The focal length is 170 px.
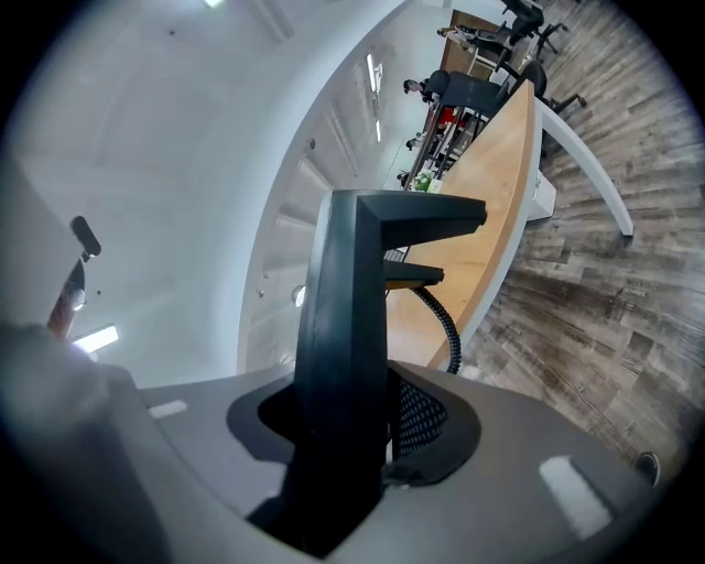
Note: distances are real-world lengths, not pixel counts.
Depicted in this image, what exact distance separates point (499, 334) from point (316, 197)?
5421 mm

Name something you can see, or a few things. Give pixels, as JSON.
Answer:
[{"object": "telephone", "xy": [354, 329]}]

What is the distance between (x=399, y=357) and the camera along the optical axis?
0.501 metres

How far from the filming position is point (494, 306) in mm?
1020

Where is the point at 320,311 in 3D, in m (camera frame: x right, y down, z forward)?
(-0.016, 0.014, 0.072)

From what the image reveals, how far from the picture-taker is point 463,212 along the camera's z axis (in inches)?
3.98

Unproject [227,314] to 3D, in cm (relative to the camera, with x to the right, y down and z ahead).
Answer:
(-158.7, 42.7, 173.1)

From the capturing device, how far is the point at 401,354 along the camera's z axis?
0.499 metres

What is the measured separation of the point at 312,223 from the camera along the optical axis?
5.346 metres

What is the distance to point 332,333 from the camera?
6.9cm

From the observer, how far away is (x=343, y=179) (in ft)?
18.522

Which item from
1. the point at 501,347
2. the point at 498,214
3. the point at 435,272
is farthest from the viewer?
the point at 501,347

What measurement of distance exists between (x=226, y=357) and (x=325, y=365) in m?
2.825

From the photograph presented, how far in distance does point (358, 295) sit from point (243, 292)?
2.018 meters

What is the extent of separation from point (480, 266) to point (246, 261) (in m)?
1.909

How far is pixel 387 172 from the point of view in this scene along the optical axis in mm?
5765

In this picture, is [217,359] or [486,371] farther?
[217,359]
